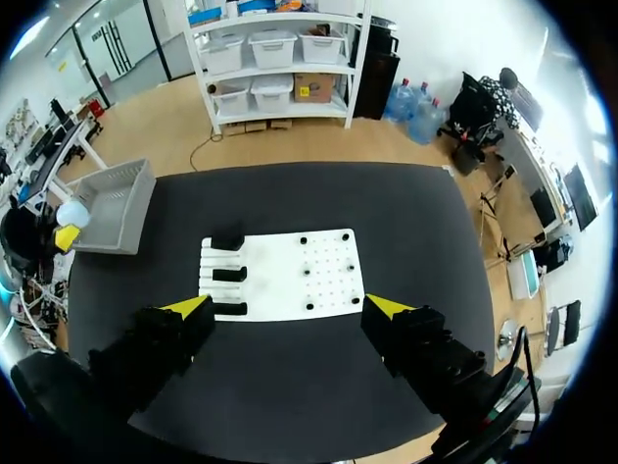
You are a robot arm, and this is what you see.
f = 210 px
Query: Could you check if the surface at <156, 154> is closer to the camera than 300 cm?
A) No
B) Yes
Result: B
Query: How far away does the surface at <436, 95> sit from the point where this was shot?
A) 326 cm
B) 75 cm
C) 36 cm
D) 157 cm
Result: D
Query: Tell me the distance between the camera and the surface at <460, 164>.
A) 150 cm
B) 100 cm
Result: A
